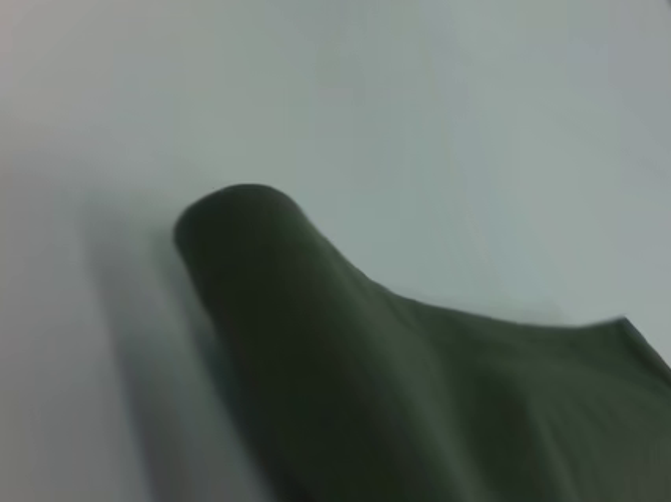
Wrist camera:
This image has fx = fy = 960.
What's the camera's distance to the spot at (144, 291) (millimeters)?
244
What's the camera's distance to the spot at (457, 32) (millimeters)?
511
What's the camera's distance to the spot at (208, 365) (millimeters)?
250
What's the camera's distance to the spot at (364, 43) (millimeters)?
420
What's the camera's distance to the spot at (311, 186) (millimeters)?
330
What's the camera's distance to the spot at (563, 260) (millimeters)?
468
